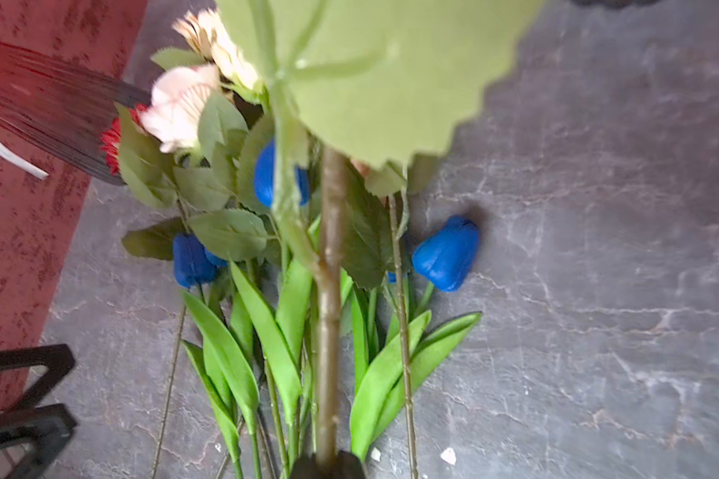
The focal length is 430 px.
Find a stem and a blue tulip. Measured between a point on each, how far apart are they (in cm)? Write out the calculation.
Stem: pixel (400, 305), depth: about 25.6 cm
Blue tulip: pixel (442, 260), depth: about 25.1 cm
Offset across the image: about 3.5 cm
Depth offset = 25.6 - 25.1 = 0.5 cm
Distance = sqrt(offset across the image^2 + depth offset^2) = sqrt(3.5^2 + 0.5^2) = 3.5 cm
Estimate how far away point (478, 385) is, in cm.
25.6
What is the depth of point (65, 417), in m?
0.176
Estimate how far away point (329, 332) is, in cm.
9.5
